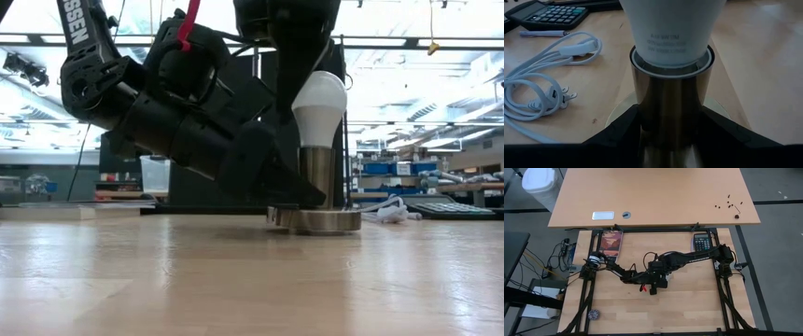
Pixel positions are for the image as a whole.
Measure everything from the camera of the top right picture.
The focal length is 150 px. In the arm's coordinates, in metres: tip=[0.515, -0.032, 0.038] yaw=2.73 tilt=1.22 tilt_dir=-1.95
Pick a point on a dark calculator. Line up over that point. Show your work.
Dark calculator: pixel (548, 14)
Spot straight below the gripper: (669, 134)
Gap right in the image ≈ -0.255 m
Gap up in the image ≈ 0.299 m
Image right, in the arm's axes = (cos(yaw), sin(yaw)) = (cos(2.73), sin(2.73)) = (-0.916, 0.400)
Image up, in the arm's axes = (-sin(yaw), cos(yaw)) = (-0.400, -0.916)
Move = gap right * image right + gap up * image up = -0.255 * (-0.916, 0.400) + 0.299 * (-0.400, -0.916) = (0.114, -0.376) m
Goal = tip + move = (0.515, -0.032) + (0.114, -0.376) = (0.629, -0.408) m
Length of the move = sqrt(0.114^2 + (-0.376)^2) = 0.393 m
Lined up already (within 0.02 m)? 0.393 >= 0.02, so no
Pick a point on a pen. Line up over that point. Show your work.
Pen: pixel (543, 33)
Spot straight below the gripper: (669, 134)
Gap right in the image ≈ -0.241 m
Gap up in the image ≈ 0.234 m
Image right, in the arm's axes = (cos(yaw), sin(yaw)) = (cos(2.73), sin(2.73)) = (-0.916, 0.400)
Image up, in the arm's axes = (-sin(yaw), cos(yaw)) = (-0.400, -0.916)
Move = gap right * image right + gap up * image up = -0.241 * (-0.916, 0.400) + 0.234 * (-0.400, -0.916) = (0.127, -0.311) m
Goal = tip + move = (0.515, -0.032) + (0.127, -0.311) = (0.642, -0.343) m
Length of the move = sqrt(0.127^2 + (-0.311)^2) = 0.336 m
Lined up already (within 0.02 m)? 0.336 >= 0.02, so no
